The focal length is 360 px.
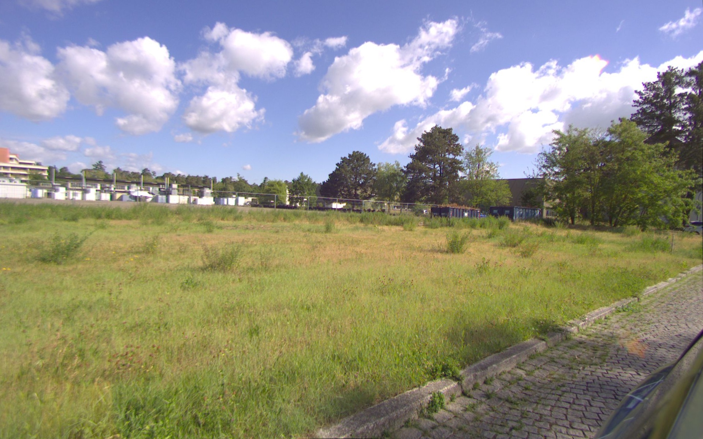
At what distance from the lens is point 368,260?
993 cm

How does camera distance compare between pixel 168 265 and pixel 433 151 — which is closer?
pixel 168 265

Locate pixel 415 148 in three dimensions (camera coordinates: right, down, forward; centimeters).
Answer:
(1410, -1330, 7516)

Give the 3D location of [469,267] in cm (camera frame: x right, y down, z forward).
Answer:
(313, 127, 926)

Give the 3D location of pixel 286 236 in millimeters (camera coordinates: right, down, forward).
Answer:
(-2498, 825, 15007)

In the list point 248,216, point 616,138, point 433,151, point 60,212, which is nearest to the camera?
point 60,212

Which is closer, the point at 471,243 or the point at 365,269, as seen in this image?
the point at 365,269

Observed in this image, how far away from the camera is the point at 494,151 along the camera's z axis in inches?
2818

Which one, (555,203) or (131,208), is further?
(555,203)

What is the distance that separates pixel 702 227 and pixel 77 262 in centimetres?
4217

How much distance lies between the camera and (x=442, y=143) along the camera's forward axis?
7449 cm

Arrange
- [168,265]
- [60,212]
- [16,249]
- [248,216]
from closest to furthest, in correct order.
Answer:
[168,265] → [16,249] → [60,212] → [248,216]

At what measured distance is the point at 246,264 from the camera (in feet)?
27.2

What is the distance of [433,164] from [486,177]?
1263 cm

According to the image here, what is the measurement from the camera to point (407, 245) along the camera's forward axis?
13717 mm

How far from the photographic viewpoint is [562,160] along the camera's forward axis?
34.8 m

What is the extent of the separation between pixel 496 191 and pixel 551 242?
5659cm

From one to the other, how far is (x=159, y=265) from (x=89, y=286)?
6.62ft

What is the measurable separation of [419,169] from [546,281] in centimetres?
6792

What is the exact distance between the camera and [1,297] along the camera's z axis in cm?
490

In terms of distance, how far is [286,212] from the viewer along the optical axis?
28.3 m

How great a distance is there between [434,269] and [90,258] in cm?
789

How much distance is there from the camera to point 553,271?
8.75m
